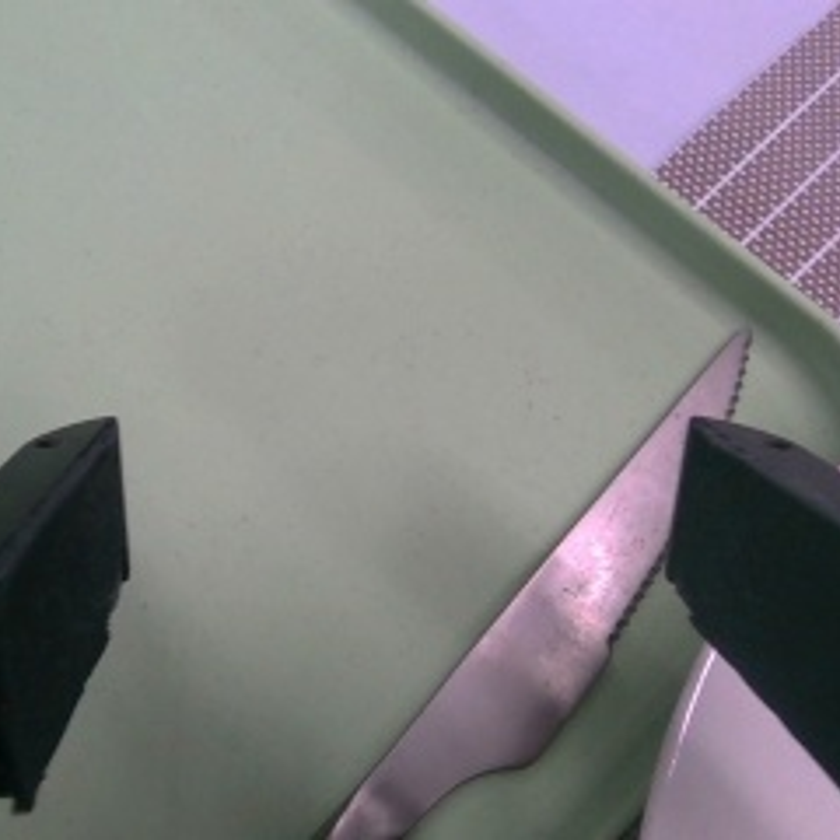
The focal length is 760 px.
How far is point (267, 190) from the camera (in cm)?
17.7
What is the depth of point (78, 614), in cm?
8.2
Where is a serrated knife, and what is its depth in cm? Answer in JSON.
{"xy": [491, 719], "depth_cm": 14.3}
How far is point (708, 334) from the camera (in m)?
0.159
